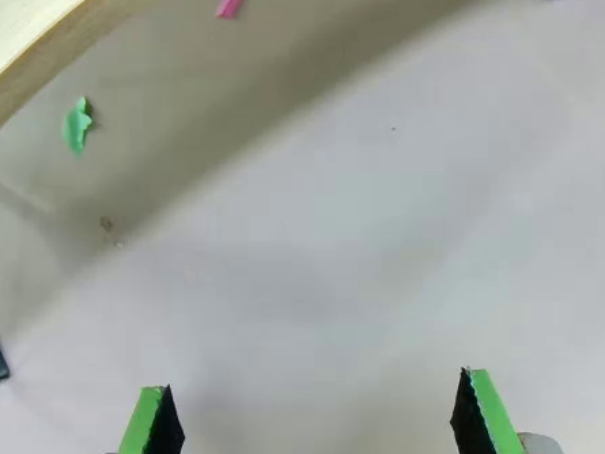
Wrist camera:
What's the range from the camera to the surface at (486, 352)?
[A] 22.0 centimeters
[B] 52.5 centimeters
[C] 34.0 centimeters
[A]
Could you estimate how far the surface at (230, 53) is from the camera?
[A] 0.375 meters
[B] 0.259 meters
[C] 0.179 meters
[B]
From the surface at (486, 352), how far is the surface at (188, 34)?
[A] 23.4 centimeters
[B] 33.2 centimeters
[A]
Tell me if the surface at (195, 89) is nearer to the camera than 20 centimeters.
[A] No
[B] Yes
[A]
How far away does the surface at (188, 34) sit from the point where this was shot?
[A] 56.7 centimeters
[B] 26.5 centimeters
[B]
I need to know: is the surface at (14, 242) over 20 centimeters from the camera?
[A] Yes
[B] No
[A]
